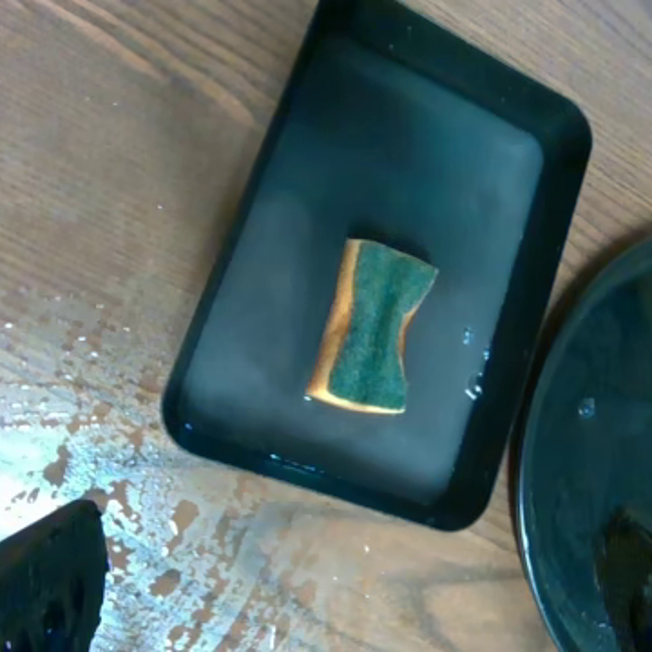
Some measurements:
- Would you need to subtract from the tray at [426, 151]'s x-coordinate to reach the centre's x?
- Yes
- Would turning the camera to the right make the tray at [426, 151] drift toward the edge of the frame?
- No
